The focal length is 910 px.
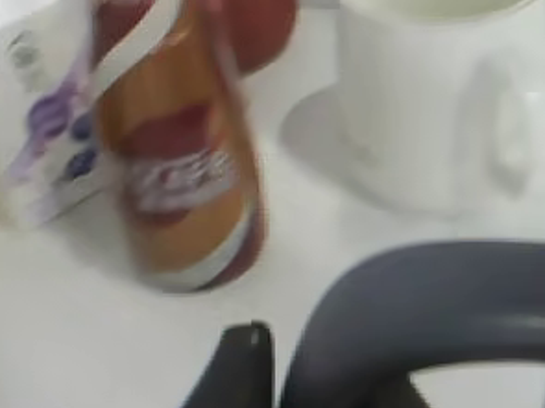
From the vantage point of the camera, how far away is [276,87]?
1.475 feet

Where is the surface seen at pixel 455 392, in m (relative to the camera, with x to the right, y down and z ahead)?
(0.060, 0.061, 0.301)

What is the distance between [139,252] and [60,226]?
2.50 inches

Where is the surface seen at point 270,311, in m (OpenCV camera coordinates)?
(-0.001, 0.039, 0.338)

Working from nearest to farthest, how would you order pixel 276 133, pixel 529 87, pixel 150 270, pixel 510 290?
pixel 510 290
pixel 529 87
pixel 150 270
pixel 276 133

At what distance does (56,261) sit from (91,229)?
21mm

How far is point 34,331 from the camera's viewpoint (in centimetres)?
34.9

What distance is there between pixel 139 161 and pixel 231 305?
69 mm

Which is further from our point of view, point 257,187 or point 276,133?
point 276,133

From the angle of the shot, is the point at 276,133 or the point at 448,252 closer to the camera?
the point at 448,252

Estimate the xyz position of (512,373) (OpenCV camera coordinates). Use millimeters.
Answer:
(79, 56, 304)

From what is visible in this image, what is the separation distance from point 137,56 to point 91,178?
0.391 feet

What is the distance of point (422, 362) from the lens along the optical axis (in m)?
0.089

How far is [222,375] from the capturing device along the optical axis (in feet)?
0.336

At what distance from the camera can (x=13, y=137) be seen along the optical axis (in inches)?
14.40

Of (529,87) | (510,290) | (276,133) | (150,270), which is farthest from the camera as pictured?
(276,133)

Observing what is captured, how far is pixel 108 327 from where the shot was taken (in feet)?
1.131

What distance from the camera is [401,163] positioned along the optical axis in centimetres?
35.3

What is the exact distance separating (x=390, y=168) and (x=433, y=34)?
64 mm

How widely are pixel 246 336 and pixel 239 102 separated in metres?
0.214

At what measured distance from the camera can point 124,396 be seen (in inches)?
12.58

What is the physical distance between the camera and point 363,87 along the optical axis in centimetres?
34.5

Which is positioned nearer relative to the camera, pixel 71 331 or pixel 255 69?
pixel 71 331
